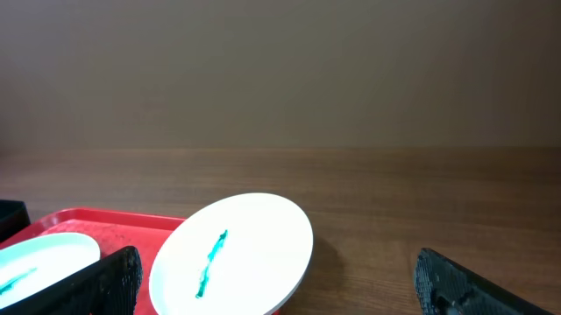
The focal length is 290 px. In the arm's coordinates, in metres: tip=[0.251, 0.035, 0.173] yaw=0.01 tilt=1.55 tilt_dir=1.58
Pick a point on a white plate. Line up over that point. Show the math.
White plate: at (254, 245)
Spot straight below the gripper: below the image
Error right in the image ≈ -0.043 m
Error up in the image ≈ 0.190 m
Image right, in the arm's axes = (cos(yaw), sin(yaw)) = (cos(0.01), sin(0.01)) = (1.000, 0.010)
Image up, in the arm's axes = (-sin(yaw), cos(yaw)) = (-0.010, 1.000)
Move = error right × image right + error up × image up = -0.043 × (1.000, 0.010) + 0.190 × (-0.010, 1.000) = (-0.045, 0.190) m
Target = tip + move = (0.251, 0.035) + (-0.045, 0.190) = (0.206, 0.225) m
Distance to move = √((-0.045)² + 0.190²) = 0.195 m
Lined up already (within 0.02 m)? 0.195 ≥ 0.02, so no
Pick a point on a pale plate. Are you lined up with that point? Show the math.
Pale plate: at (44, 254)
Spot straight below the gripper: below the image
Error right in the image ≈ -0.329 m
Error up in the image ≈ 0.211 m
Image right, in the arm's axes = (cos(yaw), sin(yaw)) = (cos(0.01), sin(0.01)) = (1.000, 0.010)
Image up, in the arm's axes = (-sin(yaw), cos(yaw)) = (-0.010, 1.000)
Move = error right × image right + error up × image up = -0.329 × (1.000, 0.010) + 0.211 × (-0.010, 1.000) = (-0.331, 0.208) m
Target = tip + move = (0.251, 0.035) + (-0.331, 0.208) = (-0.080, 0.243) m
Distance to move = √((-0.331)² + 0.208²) = 0.391 m
Lined up (within 0.02 m)? 0.391 ≥ 0.02, so no
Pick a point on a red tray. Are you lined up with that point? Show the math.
Red tray: at (115, 222)
Spot straight below the gripper: below the image
Error right in the image ≈ -0.266 m
Error up in the image ≈ 0.276 m
Image right, in the arm's axes = (cos(yaw), sin(yaw)) = (cos(0.01), sin(0.01)) = (1.000, 0.010)
Image up, in the arm's axes = (-sin(yaw), cos(yaw)) = (-0.010, 1.000)
Move = error right × image right + error up × image up = -0.266 × (1.000, 0.010) + 0.276 × (-0.010, 1.000) = (-0.269, 0.273) m
Target = tip + move = (0.251, 0.035) + (-0.269, 0.273) = (-0.018, 0.308) m
Distance to move = √((-0.269)² + 0.273²) = 0.383 m
Lined up (within 0.02 m)? 0.383 ≥ 0.02, so no
